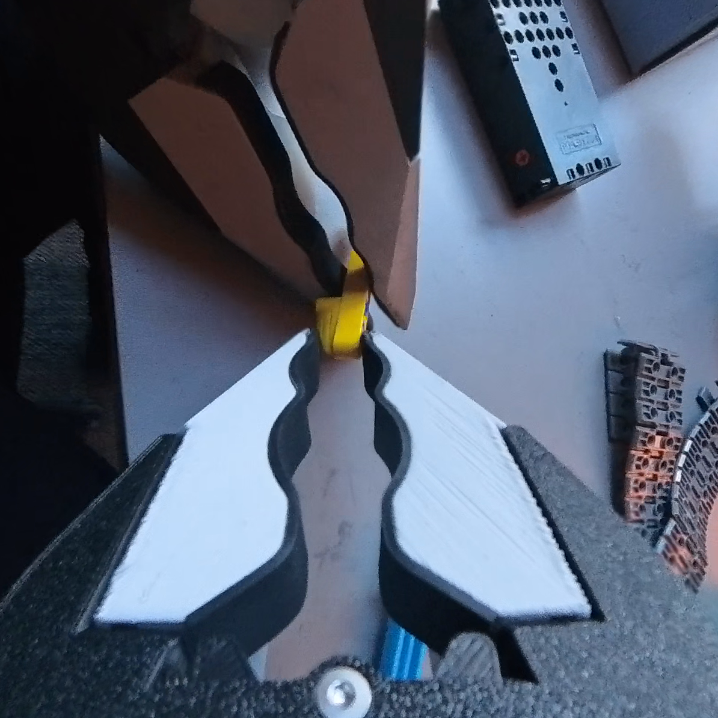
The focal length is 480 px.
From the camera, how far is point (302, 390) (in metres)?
0.107

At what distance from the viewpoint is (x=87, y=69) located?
0.123 meters

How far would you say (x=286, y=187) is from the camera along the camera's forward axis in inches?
5.82

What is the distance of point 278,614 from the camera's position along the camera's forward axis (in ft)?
0.227

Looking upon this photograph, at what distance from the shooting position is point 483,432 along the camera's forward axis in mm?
96

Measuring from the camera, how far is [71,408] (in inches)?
28.33

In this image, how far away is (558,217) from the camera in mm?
264

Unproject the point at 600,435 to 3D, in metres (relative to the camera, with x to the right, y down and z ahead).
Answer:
(0.123, 0.040, 0.249)

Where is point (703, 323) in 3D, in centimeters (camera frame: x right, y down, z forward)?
(22.3, -2.2, 32.2)

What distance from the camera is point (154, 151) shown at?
135mm

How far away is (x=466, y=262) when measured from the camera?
0.734 feet

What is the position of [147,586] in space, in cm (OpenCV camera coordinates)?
(-2.9, 3.1, 6.4)
